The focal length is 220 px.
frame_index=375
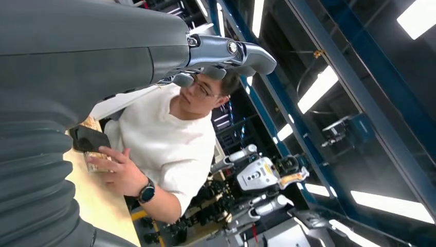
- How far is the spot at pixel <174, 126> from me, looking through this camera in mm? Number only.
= 858
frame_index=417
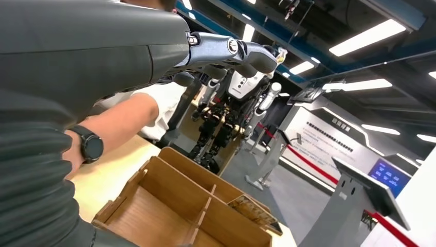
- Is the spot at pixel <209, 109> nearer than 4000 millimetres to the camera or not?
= yes
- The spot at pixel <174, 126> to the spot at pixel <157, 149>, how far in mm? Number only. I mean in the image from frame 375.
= 108
